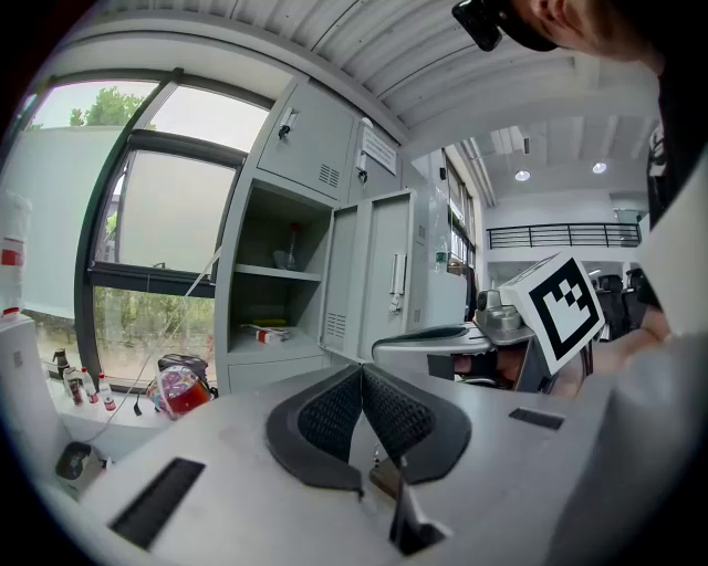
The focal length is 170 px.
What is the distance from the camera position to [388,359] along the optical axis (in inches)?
4.75

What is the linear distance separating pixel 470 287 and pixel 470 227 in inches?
147.32

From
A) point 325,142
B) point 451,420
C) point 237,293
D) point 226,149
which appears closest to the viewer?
point 451,420

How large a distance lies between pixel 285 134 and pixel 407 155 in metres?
1.757

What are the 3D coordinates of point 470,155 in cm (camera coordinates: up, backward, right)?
(354.4, -343.4, 318.0)

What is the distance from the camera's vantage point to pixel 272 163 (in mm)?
353

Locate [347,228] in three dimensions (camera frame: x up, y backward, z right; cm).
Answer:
(15.2, -45.5, -2.4)

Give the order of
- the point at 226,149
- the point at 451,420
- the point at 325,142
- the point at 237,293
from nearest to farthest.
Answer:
the point at 451,420, the point at 325,142, the point at 237,293, the point at 226,149

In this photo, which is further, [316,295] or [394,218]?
[316,295]

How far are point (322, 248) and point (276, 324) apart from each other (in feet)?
1.206

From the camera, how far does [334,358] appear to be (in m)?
0.485

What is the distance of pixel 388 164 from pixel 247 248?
718 millimetres

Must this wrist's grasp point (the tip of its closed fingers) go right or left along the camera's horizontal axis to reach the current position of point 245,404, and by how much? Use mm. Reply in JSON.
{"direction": "left", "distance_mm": 57}

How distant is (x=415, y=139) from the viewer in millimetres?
1377

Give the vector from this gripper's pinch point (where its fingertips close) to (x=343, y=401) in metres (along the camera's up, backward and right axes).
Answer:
(-0.014, 0.028, -0.015)

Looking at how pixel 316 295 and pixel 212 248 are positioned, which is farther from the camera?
pixel 212 248

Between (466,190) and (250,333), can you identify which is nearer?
(250,333)

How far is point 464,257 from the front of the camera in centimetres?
431.8

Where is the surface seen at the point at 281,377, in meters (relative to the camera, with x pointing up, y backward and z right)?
(-0.253, -0.386, -0.198)

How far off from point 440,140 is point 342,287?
188.0 centimetres

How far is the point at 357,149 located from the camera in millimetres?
536

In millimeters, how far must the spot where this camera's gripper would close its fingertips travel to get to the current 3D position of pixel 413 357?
34

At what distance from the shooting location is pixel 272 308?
2.428 feet

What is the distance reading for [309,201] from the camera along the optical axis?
0.445 metres

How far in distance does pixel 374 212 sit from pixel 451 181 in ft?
16.372

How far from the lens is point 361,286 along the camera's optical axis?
0.396 meters

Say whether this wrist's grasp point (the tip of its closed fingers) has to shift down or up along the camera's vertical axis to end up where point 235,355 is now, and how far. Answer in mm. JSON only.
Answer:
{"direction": "down", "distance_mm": 115}
